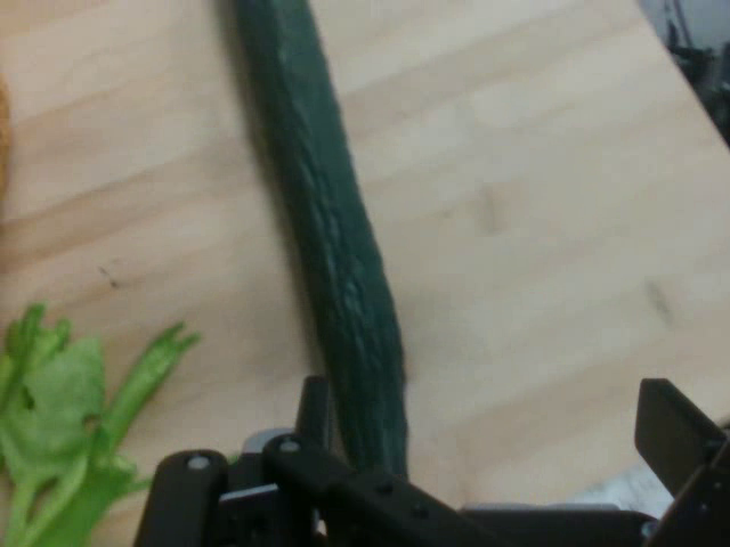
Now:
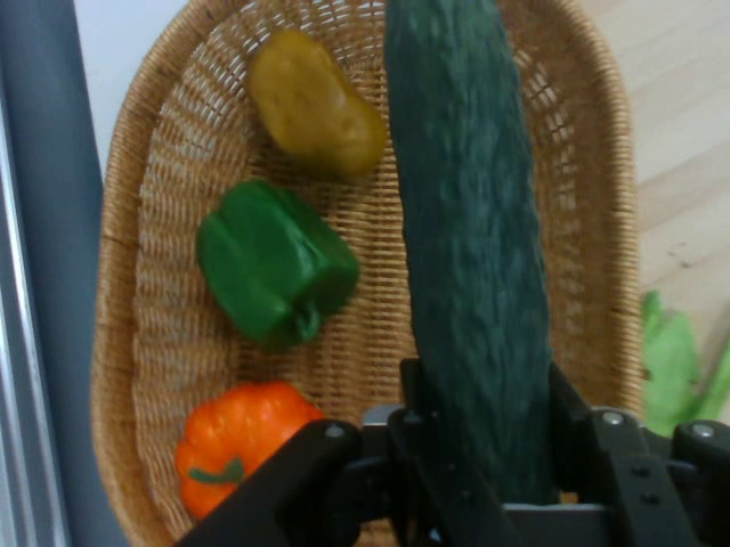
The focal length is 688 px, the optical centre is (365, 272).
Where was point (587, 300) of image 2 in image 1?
out of view
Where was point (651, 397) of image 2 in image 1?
[28, 430]
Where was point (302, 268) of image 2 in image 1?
out of view
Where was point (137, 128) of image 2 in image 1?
out of view
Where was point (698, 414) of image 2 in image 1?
[85, 453]
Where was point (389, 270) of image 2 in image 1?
out of view
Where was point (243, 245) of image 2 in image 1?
out of view
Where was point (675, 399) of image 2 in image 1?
[62, 434]
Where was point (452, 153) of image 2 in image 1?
moved
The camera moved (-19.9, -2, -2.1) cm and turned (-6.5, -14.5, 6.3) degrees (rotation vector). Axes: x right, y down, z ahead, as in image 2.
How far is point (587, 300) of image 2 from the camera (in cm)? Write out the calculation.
Match in image 1: out of view, so can't triangulate
Depth: about 33.1 cm
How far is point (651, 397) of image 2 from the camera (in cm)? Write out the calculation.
Match in image 1: (28, 430)
Lens distortion: small
Without the rotation = (28, 430) rotated by (6.5, 14.5, -6.3) degrees = (241, 363)
Shift in x = 241 - 651 = -410 px
Pixels from centre = 241 - 365 = -124 px
Depth = (focal length * move right - pixels from centre * move ahead) / shift = (688 * (-19.9) - (-124) * (-2.1)) / (-410) = (-13691.2 - 260.4) / (-410) = -13951.6 / (-410) = 34.0 cm
